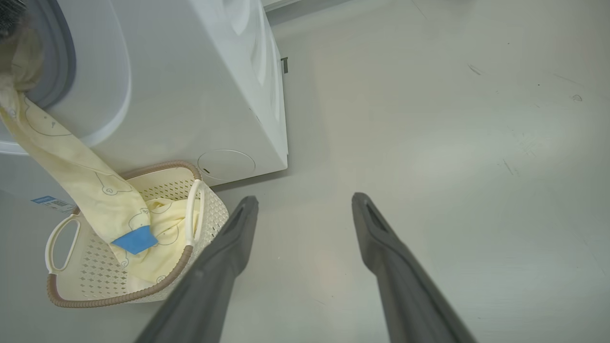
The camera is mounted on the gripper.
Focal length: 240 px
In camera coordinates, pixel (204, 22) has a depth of 27.1 cm.
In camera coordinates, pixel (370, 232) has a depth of 8.9 cm.
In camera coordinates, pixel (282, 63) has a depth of 76.6 cm.
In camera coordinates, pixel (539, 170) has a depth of 41.0 cm.
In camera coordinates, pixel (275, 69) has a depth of 63.0 cm.
